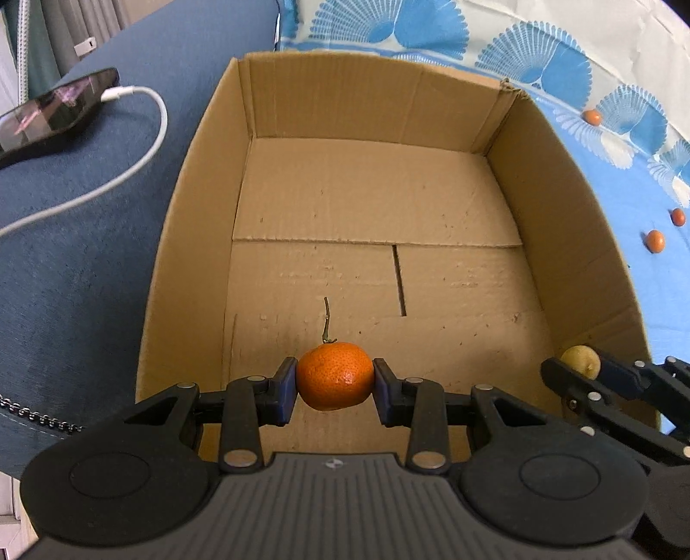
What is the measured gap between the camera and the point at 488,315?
238 mm

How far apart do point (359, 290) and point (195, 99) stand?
0.667 ft

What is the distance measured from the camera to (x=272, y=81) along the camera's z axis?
237mm

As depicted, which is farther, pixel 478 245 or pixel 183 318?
pixel 478 245

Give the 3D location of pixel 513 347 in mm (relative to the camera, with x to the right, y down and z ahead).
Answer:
(142, 48, 227)

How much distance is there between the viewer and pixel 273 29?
357mm

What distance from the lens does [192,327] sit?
0.16 m

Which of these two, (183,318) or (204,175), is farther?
(204,175)

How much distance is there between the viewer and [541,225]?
0.787ft

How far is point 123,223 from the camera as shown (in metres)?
0.15

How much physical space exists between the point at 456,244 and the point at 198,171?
0.21 meters

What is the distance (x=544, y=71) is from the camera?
401 millimetres

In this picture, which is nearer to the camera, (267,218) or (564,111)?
(267,218)

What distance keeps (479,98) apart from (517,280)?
0.18m

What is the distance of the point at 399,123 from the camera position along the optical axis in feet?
0.94

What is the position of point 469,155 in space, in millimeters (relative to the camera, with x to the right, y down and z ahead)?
(148, -147, 314)

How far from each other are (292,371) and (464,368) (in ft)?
0.49
